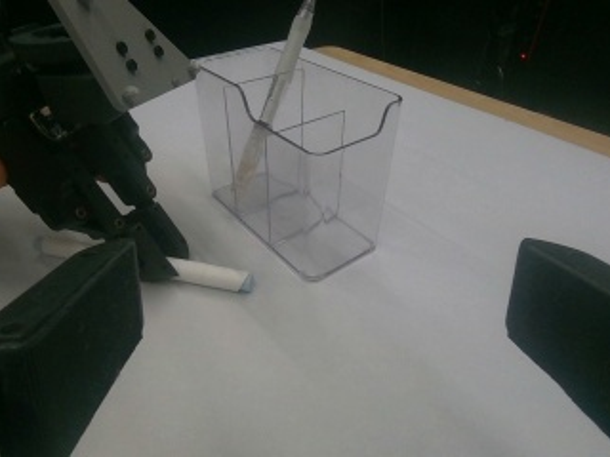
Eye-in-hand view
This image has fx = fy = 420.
Operator: Which of point x=370, y=50 or point x=441, y=86 is the shorter distance from the camera?
[a] point x=370, y=50
[b] point x=441, y=86
Robot: [b]
Operator: Camera-to-point x=243, y=193 range?
[a] 271 mm
[b] 175 mm
Robot: [a]
Operator: So how far away from us is point x=182, y=265 in this picture?
[a] 156 mm
[b] 241 mm
[c] 101 mm
[d] 65 mm
Robot: [b]
Operator: Which is farther away in this picture, point x=570, y=339 or point x=378, y=40?
[a] point x=570, y=339
[b] point x=378, y=40
Robot: [b]
Operator: From where this photo was taken, how far away is point x=153, y=126?
[a] 669 mm
[b] 1700 mm
[c] 1067 mm
[d] 420 mm
Robot: [d]
Operator: Distance from point x=378, y=40 to point x=243, y=193?
[a] 2682 mm
[b] 1430 mm
[c] 5030 mm
Robot: [b]
Operator: How far would I have to move to get from point x=370, y=50 to point x=441, y=86 in a straight line?
[a] 530 mm
[b] 1952 mm
[c] 1017 mm
Robot: [c]
